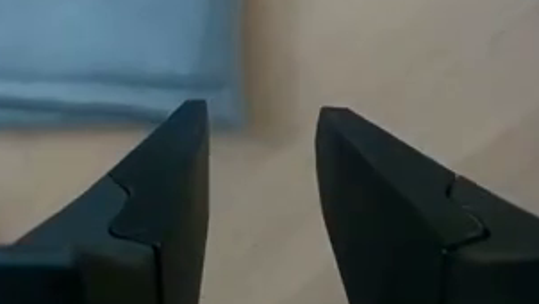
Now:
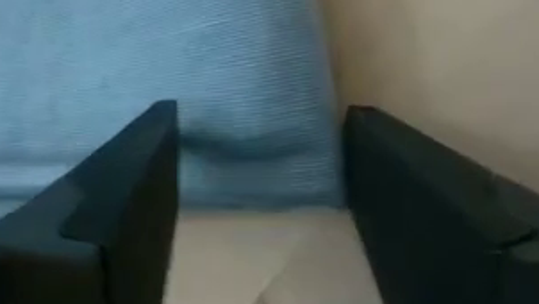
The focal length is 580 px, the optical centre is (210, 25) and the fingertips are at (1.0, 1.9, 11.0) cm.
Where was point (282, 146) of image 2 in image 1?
[201, 80]
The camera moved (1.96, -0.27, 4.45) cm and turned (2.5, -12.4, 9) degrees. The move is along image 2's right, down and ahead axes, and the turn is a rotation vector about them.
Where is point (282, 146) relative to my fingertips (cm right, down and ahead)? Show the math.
Same point in image 1: (201, 80)
Lens distortion: small
With the camera's turn undone = (201, 80) rotated by (-2.5, 12.4, -9) degrees = (339, 98)
Parallax in x = 339 - 282 = 57 px
Pixels from centre = 339 - 210 = 129 px
Depth = (focal length * move right - pixels from centre * move ahead) / parallax = (580 * 1.96 - 129 * 4.45) / 57 = (1136.8 - 574.05) / 57 = 562.75 / 57 = 9.9 cm
Right of the camera = (x - centre x) * depth / focal length = (282 - 210) * 9.9 / 580 = 1.2 cm
Down from the camera = (y - centre y) * depth / focal length = (146 - 25) * 9.9 / 580 = 2.1 cm
From the fingertips = (right, down, depth) - fingertips = (1.2, 2.1, 9.9) - (1.0, 1.9, 11.0) = (0.2, 0.2, -1.1) cm
If I closed now, would that point be between the fingertips? yes
